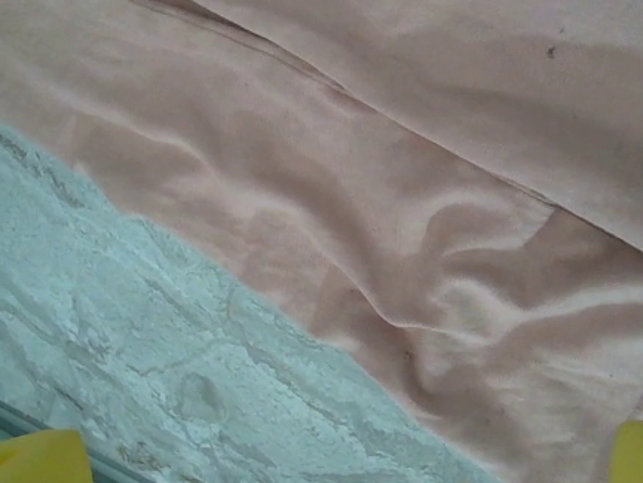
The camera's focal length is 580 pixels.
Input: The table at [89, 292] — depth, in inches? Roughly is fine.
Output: 14 in
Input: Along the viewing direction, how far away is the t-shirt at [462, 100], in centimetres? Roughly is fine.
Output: 20 cm
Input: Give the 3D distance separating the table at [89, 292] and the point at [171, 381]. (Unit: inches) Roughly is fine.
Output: 3 in
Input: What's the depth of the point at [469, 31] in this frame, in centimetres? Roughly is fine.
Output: 19 cm
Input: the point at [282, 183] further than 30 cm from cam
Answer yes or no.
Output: no
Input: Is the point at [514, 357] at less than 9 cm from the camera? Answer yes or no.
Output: no
